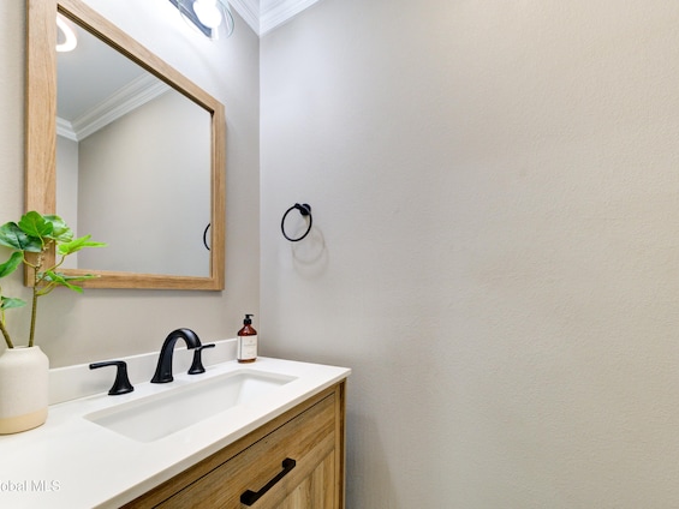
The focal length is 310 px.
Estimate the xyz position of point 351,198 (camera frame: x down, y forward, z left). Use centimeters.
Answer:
(-23, 127, -4)

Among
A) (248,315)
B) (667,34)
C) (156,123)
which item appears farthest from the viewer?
(248,315)

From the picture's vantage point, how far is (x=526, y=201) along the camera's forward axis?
98 centimetres

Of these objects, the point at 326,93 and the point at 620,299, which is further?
the point at 326,93

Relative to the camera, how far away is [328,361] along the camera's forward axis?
1.27 m

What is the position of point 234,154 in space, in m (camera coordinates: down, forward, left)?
(-0.45, 1.37, 0.47)

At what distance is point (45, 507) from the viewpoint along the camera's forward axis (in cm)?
38

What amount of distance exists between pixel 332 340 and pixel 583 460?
82 cm

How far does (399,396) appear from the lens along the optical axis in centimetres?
113

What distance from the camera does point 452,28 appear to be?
1.11m

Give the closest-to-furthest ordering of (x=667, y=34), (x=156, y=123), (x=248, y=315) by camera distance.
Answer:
(x=667, y=34)
(x=156, y=123)
(x=248, y=315)

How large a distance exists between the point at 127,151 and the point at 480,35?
1223mm

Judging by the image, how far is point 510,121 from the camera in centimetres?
101

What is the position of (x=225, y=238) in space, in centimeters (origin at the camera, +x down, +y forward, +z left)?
(-7, 128, 48)

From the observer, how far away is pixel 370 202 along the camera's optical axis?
1230 millimetres

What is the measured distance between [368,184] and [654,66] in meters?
0.83

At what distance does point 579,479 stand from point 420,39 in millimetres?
1480

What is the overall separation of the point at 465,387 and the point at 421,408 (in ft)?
0.58

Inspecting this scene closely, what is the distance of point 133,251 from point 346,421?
0.99m

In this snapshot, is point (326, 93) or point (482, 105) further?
point (326, 93)

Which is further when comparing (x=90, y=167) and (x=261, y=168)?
(x=261, y=168)

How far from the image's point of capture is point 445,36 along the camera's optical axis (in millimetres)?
1122

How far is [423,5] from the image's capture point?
45.8 inches
